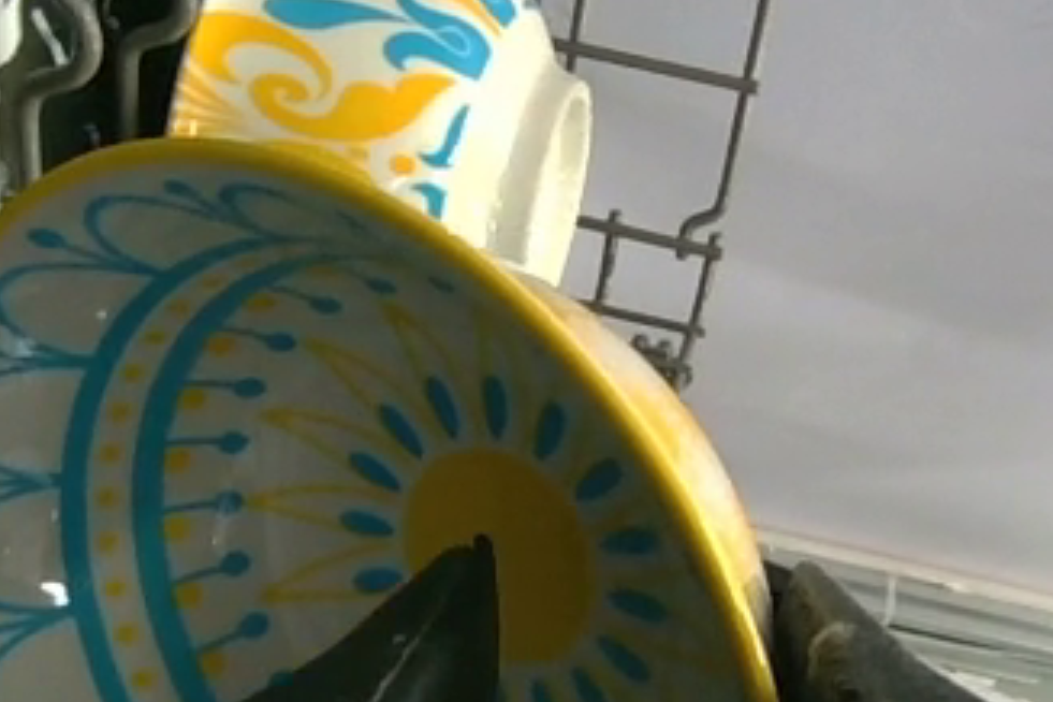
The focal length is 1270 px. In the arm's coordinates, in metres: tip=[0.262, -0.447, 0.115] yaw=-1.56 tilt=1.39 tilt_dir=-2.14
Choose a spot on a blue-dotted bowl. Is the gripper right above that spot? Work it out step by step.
Blue-dotted bowl: pixel (223, 388)
Going straight down, the gripper lands at: (12, 453)
Gap right in the image ≈ 0.014 m
Gap up in the image ≈ -0.004 m
Image right, in the arm's axes = (cos(yaw), sin(yaw)) = (cos(-1.56), sin(-1.56)) = (0.011, -1.000)
Image up, in the arm's axes = (-sin(yaw), cos(yaw)) = (1.000, 0.011)
Move = gap right × image right + gap up × image up = 0.014 × (0.011, -1.000) + (-0.004) × (1.000, 0.011) = (-0.004, -0.014) m
Target = tip + move = (0.262, -0.447) + (-0.004, -0.014) = (0.258, -0.461) m
Length of the move = √((-0.004)² + (-0.014)²) = 0.015 m
Lined up (within 0.02 m)? 0.015 < 0.02, so yes
